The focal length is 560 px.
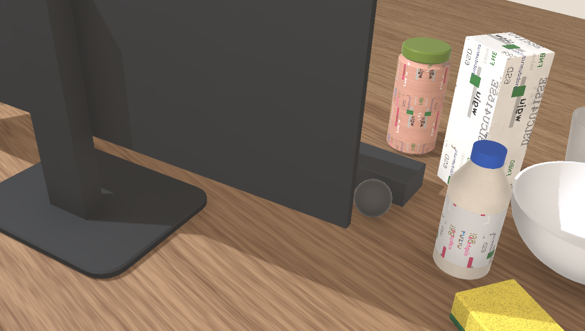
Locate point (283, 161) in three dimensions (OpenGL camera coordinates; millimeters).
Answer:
(-8, 4, -456)

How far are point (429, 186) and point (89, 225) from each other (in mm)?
397

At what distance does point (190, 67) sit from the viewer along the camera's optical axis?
461mm

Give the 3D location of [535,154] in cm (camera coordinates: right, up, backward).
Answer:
(115.0, 5.4, -266.5)

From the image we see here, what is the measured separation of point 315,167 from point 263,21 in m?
0.118

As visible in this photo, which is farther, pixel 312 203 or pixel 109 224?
pixel 109 224

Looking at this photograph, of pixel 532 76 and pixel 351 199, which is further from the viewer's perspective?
pixel 532 76

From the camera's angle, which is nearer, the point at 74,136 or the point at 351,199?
the point at 351,199

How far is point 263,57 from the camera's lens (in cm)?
42.0

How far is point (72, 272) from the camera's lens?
53.9 centimetres

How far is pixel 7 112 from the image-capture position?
0.816m

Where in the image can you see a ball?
(372, 198)

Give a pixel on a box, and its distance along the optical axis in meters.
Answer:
[495,99], 0.594 meters

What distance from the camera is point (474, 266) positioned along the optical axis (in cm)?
54.5

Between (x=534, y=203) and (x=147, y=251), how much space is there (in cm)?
41.7

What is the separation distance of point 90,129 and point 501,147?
1.293 ft

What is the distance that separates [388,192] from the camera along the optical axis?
0.616 m

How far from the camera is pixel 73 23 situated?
1.655 ft

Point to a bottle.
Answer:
(473,213)

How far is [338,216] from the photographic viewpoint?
45.2 cm

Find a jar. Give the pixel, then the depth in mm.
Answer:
(419, 95), 708 mm
